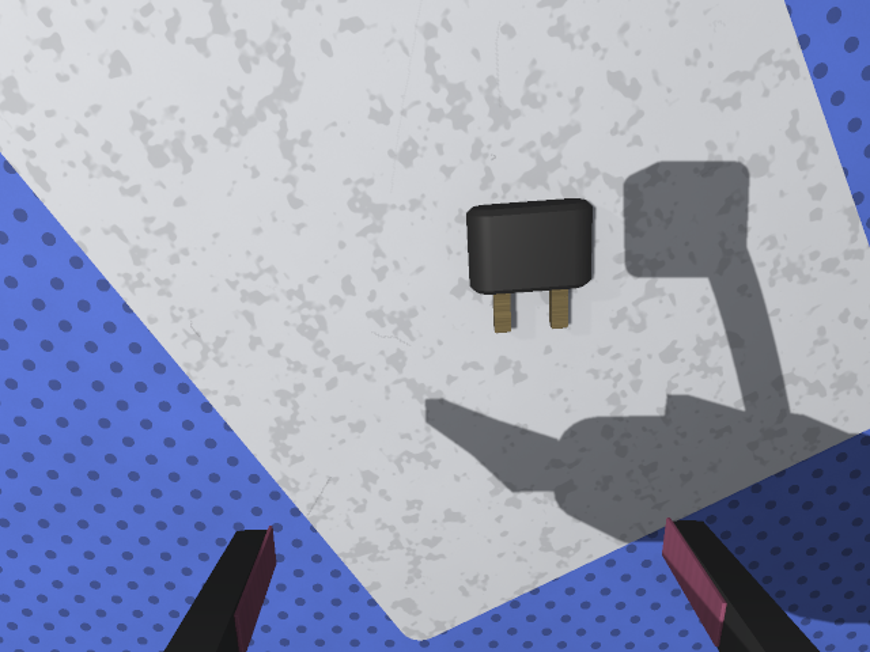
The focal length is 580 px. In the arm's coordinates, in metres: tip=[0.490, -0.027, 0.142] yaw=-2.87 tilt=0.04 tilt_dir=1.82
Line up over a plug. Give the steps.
Plug: at (529, 253)
Spot straight below the gripper: (448, 348)
Offset right in the image: about 0.029 m
Offset up in the image: about 0.043 m
Image right, in the arm's axes = (cos(yaw), sin(yaw)) = (cos(-2.87), sin(-2.87)) = (-0.963, -0.268)
Image up, in the arm's axes = (-sin(yaw), cos(yaw)) = (0.268, -0.963)
Move = offset right * image right + offset up * image up = 0.029 * (-0.963, -0.268) + 0.043 * (0.268, -0.963) = (-0.016, -0.049) m
Goal = tip + move = (0.490, -0.027) + (-0.016, -0.049) = (0.474, -0.076) m
Distance to move = sqrt((-0.016)^2 + (-0.049)^2) = 0.052 m
Lined up to begin with (within 0.02 m)? 0.052 >= 0.02, so no
